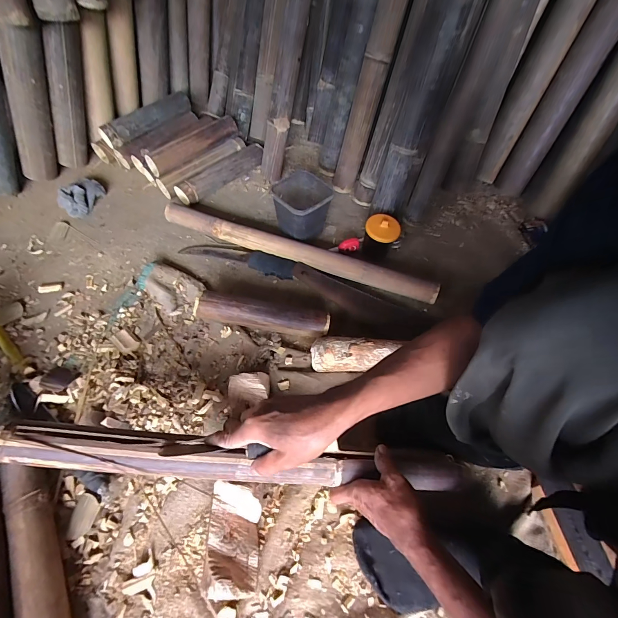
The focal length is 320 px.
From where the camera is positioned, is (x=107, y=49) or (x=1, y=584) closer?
(x=1, y=584)

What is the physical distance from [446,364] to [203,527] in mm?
428

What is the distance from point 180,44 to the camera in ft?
3.004

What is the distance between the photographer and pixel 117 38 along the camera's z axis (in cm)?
80.4

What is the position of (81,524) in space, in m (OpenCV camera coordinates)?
(-0.336, 0.318, 0.474)

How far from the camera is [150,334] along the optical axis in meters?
0.645

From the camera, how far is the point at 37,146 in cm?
79.4

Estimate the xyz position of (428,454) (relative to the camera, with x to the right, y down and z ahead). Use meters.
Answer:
(0.190, 0.230, 0.509)

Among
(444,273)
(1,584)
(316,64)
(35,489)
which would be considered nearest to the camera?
(1,584)

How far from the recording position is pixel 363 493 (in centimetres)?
44.0

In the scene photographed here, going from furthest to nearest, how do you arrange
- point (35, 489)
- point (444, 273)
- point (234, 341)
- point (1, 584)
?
1. point (444, 273)
2. point (234, 341)
3. point (35, 489)
4. point (1, 584)

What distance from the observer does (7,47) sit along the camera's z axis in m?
0.656

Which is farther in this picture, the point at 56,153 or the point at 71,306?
the point at 56,153

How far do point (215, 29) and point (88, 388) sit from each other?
1.067m

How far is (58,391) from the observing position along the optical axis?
22.17 inches

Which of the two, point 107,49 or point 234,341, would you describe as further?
point 107,49

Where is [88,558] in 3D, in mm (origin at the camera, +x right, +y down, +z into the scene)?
(-313, 354, 456)

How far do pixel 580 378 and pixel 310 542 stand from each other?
0.455 meters

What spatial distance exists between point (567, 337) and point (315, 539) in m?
0.466

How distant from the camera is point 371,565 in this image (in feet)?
1.497

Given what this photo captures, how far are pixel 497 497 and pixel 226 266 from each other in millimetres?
681

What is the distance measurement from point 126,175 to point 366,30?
695 millimetres

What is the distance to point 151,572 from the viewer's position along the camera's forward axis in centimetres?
44.9
